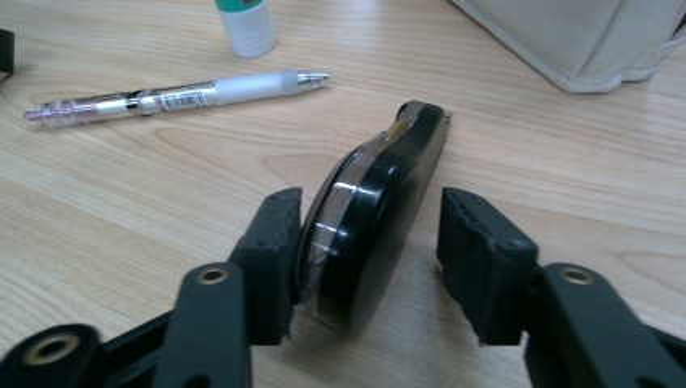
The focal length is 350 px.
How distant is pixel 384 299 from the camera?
0.352ft

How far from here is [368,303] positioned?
0.09 metres

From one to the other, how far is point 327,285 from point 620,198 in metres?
0.11

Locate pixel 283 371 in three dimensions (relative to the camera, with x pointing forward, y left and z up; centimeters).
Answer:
(9.8, 1.6, -5.0)

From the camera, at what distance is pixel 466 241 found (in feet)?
0.26

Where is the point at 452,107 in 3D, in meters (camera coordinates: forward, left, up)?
(0.154, -0.048, 0.038)

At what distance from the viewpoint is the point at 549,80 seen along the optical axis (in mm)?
155

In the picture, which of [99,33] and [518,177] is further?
[99,33]

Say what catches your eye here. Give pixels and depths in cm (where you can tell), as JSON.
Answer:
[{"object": "green label", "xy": [238, 4]}, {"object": "white grip", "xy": [256, 86], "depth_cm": 16.2}, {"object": "clear edge band", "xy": [338, 201]}]

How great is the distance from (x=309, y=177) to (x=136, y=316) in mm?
75

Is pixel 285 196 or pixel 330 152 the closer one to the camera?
pixel 285 196

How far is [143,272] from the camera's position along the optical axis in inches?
4.74

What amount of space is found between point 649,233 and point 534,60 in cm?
8.8

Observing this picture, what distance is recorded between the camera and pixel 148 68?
195 mm

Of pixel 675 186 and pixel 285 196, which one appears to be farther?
pixel 675 186

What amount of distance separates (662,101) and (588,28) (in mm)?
50

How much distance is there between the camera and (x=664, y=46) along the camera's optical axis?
136 mm

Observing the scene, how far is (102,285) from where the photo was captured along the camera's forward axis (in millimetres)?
119
